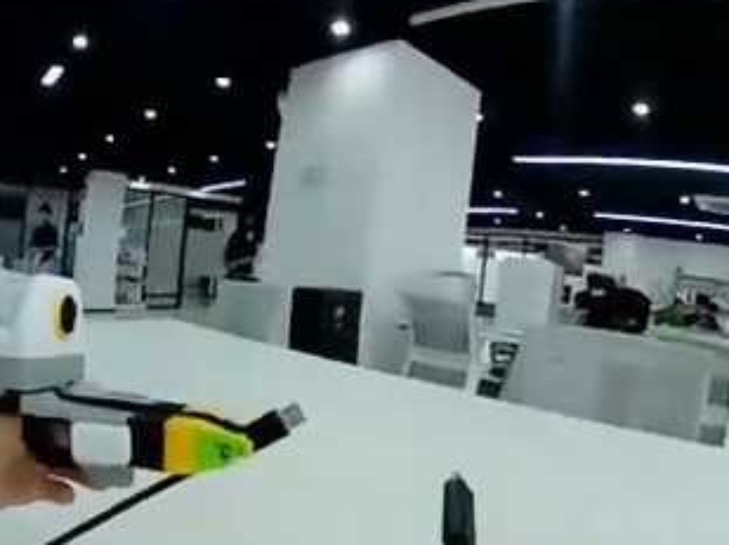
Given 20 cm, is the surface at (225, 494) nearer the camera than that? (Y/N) N.
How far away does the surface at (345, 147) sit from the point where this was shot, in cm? Roughly 314.8 cm.
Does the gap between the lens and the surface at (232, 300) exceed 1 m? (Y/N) Y.
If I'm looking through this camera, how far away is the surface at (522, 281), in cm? Roughly 241.2 cm.
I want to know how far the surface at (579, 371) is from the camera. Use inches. Roughly 38.3 in.
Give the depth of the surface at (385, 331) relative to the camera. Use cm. Roughly 310.0 cm.
